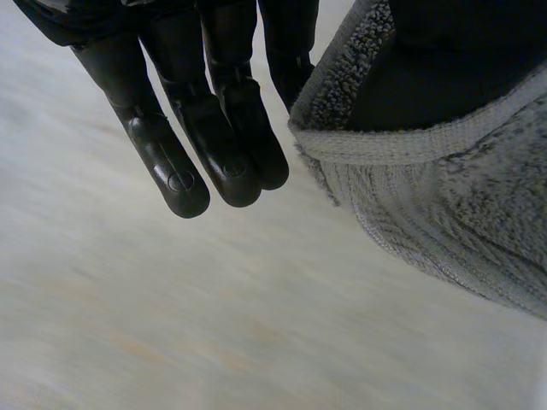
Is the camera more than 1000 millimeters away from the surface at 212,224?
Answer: No
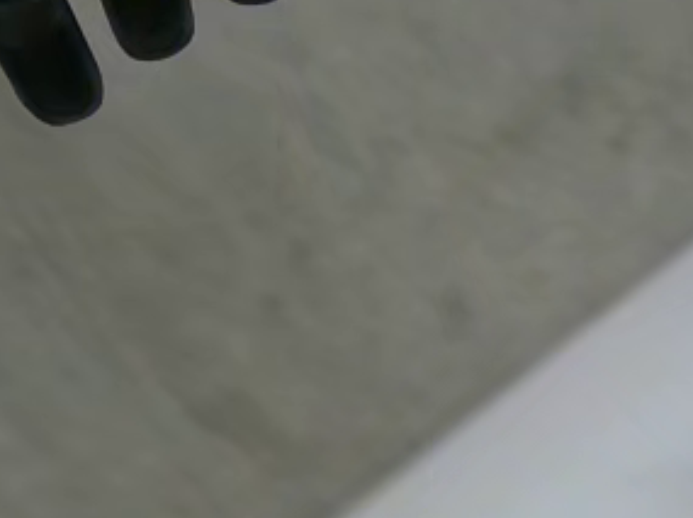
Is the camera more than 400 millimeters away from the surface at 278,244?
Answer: Yes
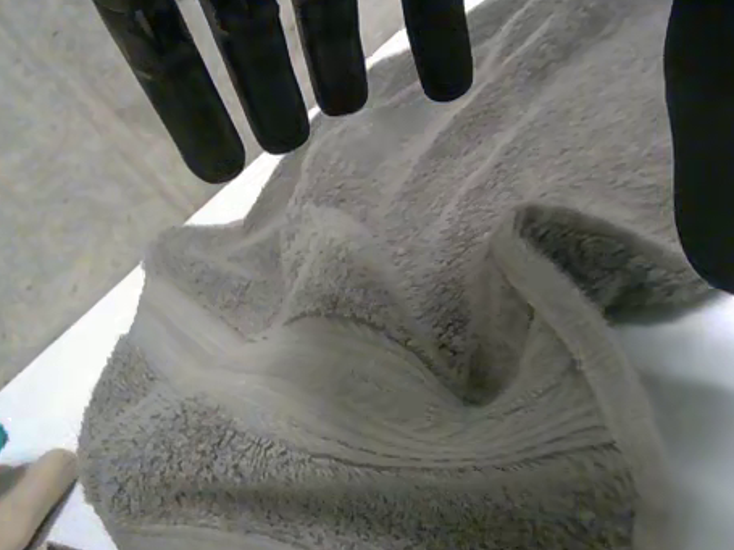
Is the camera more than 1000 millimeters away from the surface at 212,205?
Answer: No
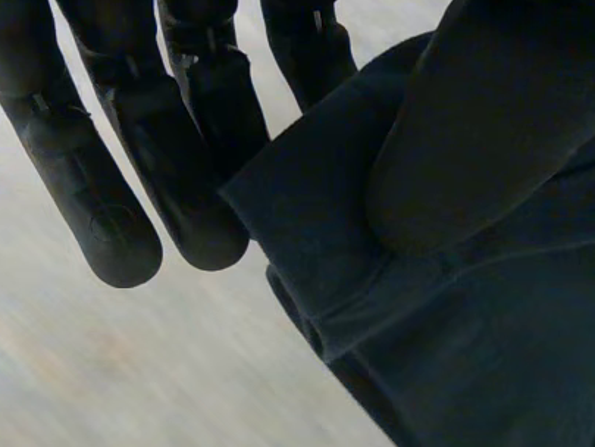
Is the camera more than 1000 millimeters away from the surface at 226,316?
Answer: No
